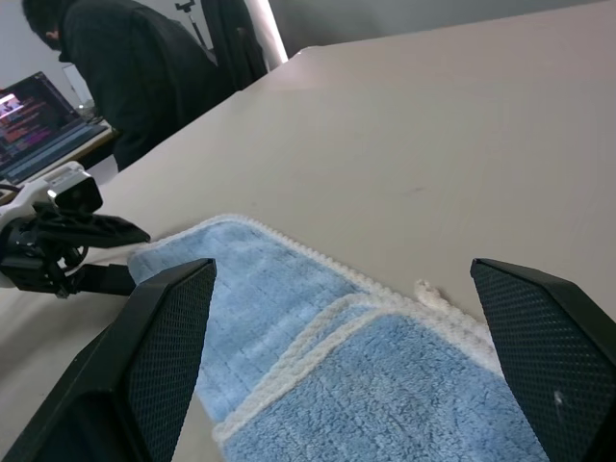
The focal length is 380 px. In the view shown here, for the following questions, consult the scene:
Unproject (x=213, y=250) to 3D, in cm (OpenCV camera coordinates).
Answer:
(-7.7, 1.8, 32.8)

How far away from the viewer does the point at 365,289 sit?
0.23 meters

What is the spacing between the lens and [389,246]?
24.9 centimetres

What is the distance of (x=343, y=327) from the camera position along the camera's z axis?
0.21 metres

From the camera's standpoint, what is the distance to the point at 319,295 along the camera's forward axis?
0.780 ft

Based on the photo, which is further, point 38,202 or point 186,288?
point 38,202

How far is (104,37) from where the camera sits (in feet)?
2.86

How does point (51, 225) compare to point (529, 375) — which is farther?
point (51, 225)

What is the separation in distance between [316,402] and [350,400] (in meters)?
0.02

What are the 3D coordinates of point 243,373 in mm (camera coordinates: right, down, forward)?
(-33, 80, 212)

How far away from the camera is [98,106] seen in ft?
3.04

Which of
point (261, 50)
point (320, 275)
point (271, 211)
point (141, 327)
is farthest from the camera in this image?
point (261, 50)

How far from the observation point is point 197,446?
189mm

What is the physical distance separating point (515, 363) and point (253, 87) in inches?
31.55

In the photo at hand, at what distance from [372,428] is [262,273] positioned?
14.0cm

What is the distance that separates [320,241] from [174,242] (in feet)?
0.51

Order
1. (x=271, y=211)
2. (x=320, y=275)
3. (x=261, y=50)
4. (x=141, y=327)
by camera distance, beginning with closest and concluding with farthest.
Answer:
(x=141, y=327)
(x=320, y=275)
(x=271, y=211)
(x=261, y=50)

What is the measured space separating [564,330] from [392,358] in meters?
0.12

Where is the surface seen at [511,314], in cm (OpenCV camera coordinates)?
(4.6, 1.9, 8.4)

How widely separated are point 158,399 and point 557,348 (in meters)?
0.07

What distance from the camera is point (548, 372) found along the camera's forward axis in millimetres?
71

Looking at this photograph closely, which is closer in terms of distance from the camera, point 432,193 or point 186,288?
point 186,288

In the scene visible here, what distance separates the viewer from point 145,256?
0.36m
